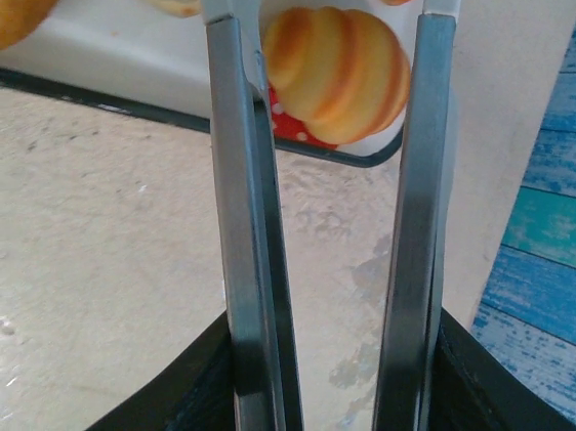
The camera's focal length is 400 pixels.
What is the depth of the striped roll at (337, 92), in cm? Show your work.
Actual span ≈ 6.9 cm
Opposite edges: (335, 7), (339, 145)
Apparent span = √((339 - 335)² + (145 - 7)²) = 138 px
Depth = focal length × actual span / apparent span = 400 × 6.9 / 138 = 20.0 cm
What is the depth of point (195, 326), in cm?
21.8
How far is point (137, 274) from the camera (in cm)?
19.1
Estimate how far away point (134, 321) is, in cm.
19.5
